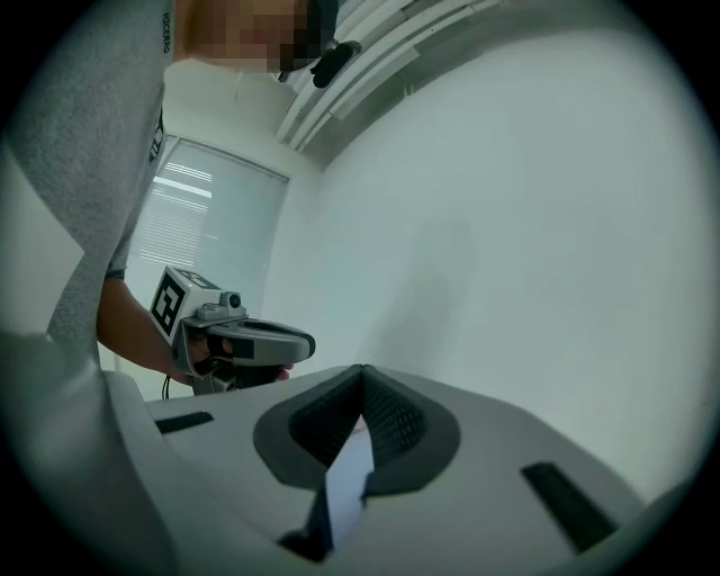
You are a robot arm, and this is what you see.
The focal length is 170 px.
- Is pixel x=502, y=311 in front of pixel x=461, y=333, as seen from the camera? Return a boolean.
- true
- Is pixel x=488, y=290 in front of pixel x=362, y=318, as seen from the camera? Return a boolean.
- true
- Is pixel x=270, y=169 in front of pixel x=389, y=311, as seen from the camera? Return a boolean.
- false
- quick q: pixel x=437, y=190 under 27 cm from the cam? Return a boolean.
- false
